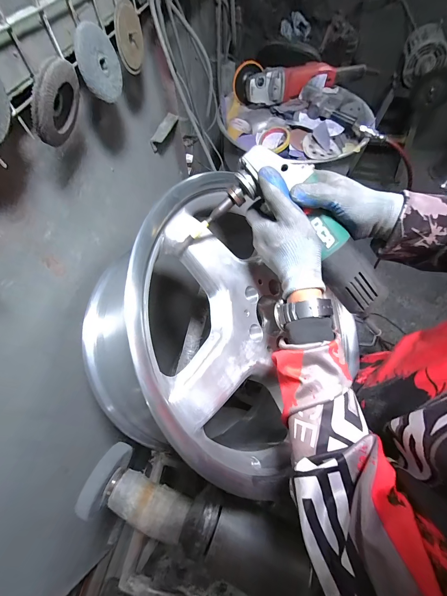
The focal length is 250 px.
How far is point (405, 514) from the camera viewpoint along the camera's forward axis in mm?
165

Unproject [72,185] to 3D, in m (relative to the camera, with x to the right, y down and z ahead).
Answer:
(-0.272, -0.202, 0.446)

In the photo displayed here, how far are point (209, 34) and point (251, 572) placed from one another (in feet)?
4.863

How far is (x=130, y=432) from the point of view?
46.6cm

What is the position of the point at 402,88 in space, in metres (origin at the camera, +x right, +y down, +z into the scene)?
(0.989, -1.155, 1.367)

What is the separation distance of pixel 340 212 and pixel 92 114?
1.481 feet

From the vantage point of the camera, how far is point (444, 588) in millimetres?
128

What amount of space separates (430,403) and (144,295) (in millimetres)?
328

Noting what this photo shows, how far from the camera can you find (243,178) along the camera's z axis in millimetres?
316

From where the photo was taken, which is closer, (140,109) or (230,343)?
(230,343)

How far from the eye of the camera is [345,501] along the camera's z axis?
21.4 centimetres

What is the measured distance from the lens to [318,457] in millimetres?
237

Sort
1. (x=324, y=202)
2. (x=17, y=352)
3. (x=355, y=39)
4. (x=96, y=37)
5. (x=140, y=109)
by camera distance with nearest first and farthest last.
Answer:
(x=324, y=202) < (x=96, y=37) < (x=17, y=352) < (x=140, y=109) < (x=355, y=39)

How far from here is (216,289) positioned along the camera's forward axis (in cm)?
38.6

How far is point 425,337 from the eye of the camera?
337mm

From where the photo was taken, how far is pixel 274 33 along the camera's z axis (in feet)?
4.452

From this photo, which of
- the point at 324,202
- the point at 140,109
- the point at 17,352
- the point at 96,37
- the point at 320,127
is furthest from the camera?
the point at 320,127

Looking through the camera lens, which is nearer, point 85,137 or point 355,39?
point 85,137

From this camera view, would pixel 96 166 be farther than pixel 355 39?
No

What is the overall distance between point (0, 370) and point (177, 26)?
742mm

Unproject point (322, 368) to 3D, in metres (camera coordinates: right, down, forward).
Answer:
(0.105, 0.075, 0.264)

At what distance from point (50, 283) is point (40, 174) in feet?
0.585

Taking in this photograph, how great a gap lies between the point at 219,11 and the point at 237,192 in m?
1.044
